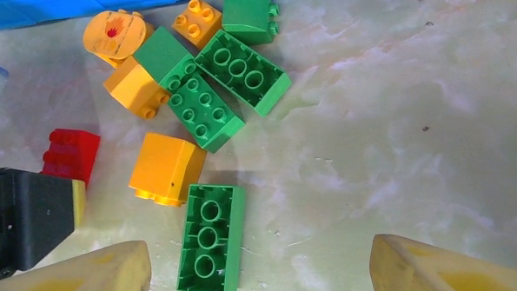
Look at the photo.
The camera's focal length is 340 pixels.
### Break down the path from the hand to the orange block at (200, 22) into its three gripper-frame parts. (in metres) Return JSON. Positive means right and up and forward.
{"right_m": -0.042, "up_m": 0.033, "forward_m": 0.196}

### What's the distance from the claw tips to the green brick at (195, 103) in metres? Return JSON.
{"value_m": 0.157}

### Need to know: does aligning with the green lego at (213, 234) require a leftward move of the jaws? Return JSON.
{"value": true}

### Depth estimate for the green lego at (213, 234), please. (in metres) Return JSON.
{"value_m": 0.214}

